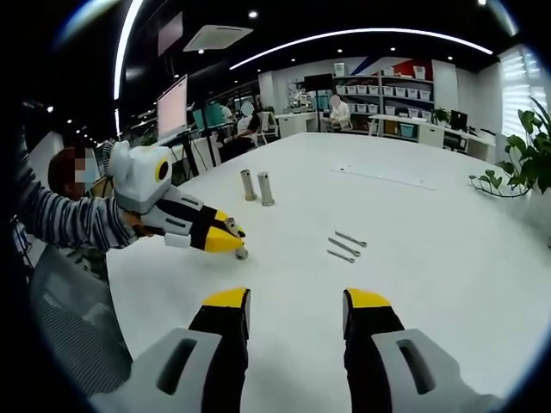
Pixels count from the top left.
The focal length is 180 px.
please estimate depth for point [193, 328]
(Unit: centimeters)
6.1 cm.

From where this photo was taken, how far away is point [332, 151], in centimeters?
63.7 cm.

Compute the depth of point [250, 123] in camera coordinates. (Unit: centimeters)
236.9 cm.

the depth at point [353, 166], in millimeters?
490 mm.

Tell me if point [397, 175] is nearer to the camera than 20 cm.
Nope.

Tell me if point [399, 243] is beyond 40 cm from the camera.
Nope.

